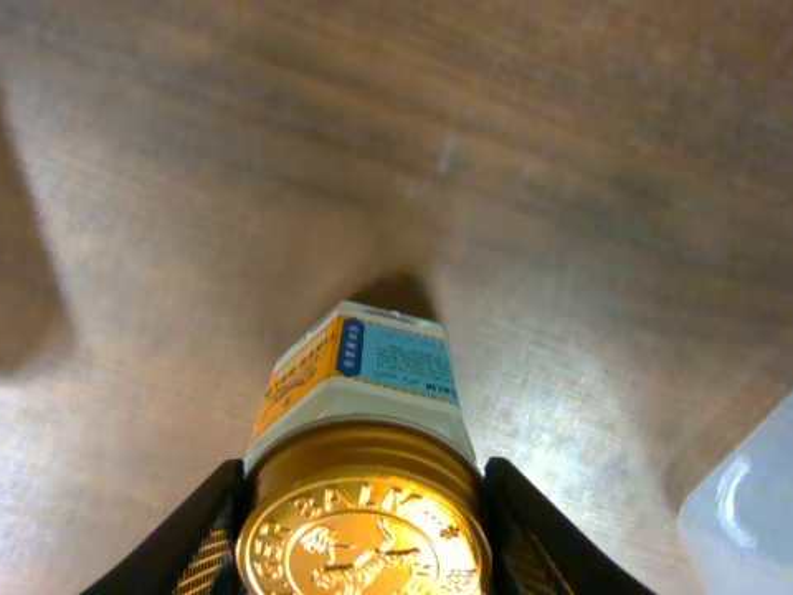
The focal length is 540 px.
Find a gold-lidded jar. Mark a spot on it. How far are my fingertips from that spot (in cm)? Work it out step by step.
Where the fingertips would meet: pixel (365, 488), depth: about 9.5 cm
Gold-lidded jar: pixel (360, 526), depth: about 7.5 cm
Forward = object depth - fingertip depth = 7.5 - 9.5 = -2.0 cm
Right of the fingertips: about 0.0 cm
Down from the fingertips: about -0.2 cm
Total distance = sqrt(forward^2 + right^2 + down^2) = sqrt((-2.0)^2 + 0.0^2 + (-0.2)^2) = 2.0 cm
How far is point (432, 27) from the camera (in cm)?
9.4
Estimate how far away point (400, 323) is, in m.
0.115
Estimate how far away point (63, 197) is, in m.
0.112
